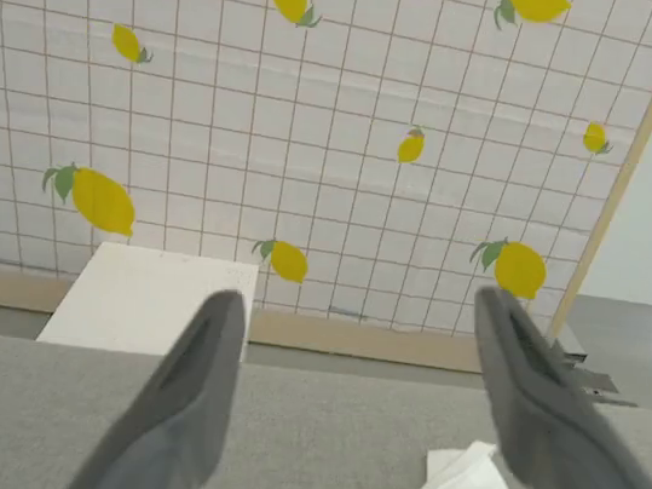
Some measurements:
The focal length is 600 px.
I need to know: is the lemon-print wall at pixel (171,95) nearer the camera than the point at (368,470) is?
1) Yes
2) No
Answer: 2) No
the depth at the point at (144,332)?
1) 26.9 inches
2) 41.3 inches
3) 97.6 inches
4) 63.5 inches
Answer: 1) 26.9 inches
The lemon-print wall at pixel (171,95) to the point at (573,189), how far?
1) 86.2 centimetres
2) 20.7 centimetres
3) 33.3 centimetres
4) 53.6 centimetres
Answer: 4) 53.6 centimetres
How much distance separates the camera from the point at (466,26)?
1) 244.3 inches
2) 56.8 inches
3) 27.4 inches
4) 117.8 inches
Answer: 3) 27.4 inches
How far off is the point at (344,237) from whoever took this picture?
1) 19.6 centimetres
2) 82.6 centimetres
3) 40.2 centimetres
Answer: 2) 82.6 centimetres
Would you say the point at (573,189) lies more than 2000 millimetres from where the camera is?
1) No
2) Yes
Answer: 1) No
